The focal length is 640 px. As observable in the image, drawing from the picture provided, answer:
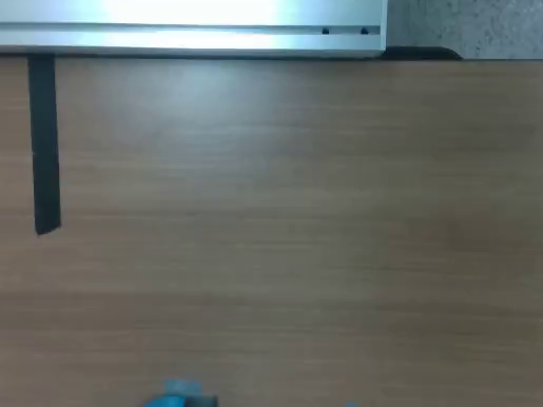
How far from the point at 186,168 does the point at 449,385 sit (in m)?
0.304

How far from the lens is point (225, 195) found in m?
0.570

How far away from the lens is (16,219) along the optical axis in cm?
58.3

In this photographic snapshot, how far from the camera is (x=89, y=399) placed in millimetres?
603

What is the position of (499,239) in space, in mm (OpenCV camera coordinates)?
(197, 31, 564)

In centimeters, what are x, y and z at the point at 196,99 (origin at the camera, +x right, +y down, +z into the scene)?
(-6.5, -9.1, 56.0)

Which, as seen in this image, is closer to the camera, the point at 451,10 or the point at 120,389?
the point at 120,389

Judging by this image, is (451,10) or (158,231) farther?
(451,10)

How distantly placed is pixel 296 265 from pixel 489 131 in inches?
7.96

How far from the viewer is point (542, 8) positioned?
1.357 m

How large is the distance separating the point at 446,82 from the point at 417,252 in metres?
0.149

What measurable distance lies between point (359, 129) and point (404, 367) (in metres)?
0.217

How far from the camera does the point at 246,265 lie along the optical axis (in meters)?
0.578

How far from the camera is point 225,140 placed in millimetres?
564

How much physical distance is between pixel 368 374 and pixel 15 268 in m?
0.333

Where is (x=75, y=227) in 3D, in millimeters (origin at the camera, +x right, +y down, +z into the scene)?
(-176, 21, 581)

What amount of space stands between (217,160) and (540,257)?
0.292 metres

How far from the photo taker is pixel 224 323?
586 mm

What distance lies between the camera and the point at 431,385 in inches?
23.01

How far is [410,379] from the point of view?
1.918 ft

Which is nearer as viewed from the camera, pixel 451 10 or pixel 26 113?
pixel 26 113
